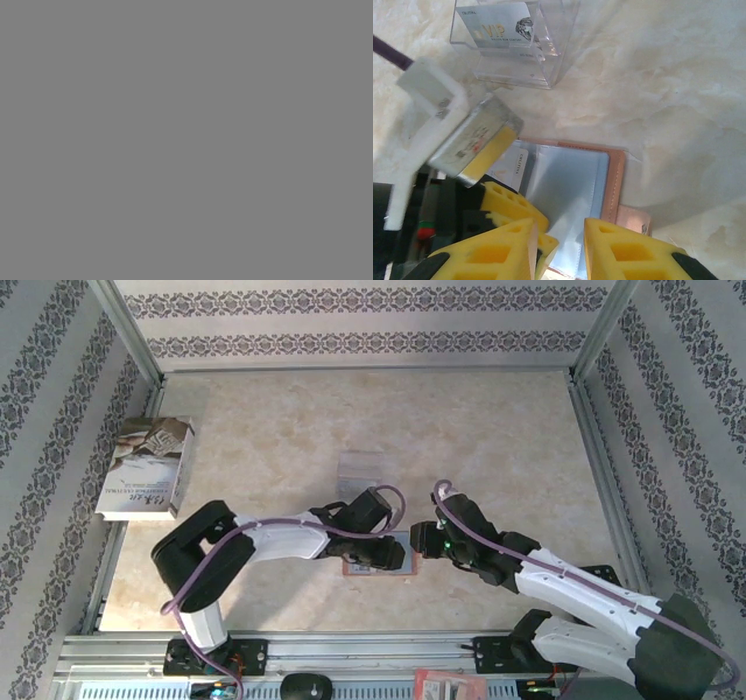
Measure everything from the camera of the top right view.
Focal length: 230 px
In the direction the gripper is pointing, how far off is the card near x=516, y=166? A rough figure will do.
11 cm

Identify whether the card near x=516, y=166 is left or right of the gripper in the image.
left

